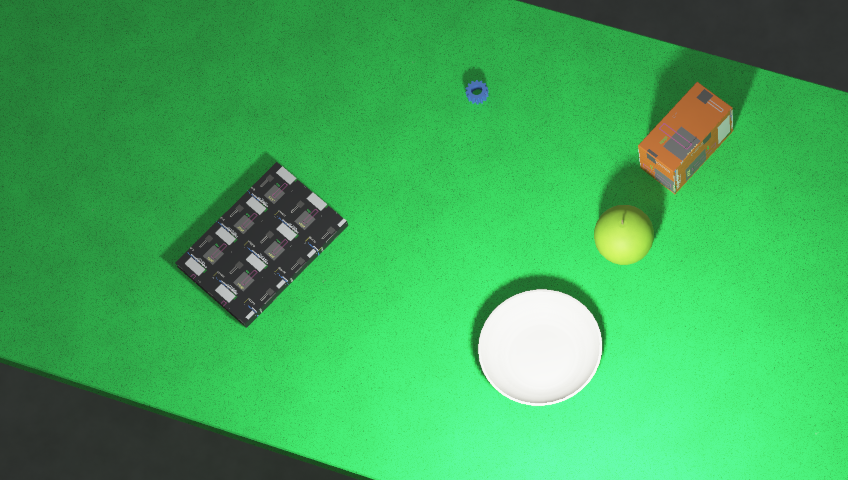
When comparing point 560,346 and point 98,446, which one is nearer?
point 560,346

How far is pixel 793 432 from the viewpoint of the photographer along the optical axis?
11.973ft

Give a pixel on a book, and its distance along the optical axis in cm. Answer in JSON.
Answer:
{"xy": [261, 244], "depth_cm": 382.8}

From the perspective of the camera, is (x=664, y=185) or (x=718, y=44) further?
(x=718, y=44)

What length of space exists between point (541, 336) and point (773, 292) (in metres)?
0.317

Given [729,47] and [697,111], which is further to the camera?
[729,47]

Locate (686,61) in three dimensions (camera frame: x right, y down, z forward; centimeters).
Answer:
(36.6, -24.9, 387.8)

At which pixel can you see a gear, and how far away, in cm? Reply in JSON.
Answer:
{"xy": [477, 97], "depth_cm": 387.8}

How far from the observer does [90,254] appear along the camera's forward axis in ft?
12.692

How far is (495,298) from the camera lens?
3772mm

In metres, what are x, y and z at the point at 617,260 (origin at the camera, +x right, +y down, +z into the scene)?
(0.259, 0.027, 3.727)

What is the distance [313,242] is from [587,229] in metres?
0.376

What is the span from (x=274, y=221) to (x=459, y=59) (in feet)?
1.159

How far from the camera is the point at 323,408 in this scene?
3.739m

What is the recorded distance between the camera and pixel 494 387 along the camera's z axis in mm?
3682

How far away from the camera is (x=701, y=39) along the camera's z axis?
474.2 centimetres

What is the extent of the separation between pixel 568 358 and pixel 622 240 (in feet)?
0.571

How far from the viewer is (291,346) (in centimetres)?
377.9

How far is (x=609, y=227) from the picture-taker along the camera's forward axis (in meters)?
3.715
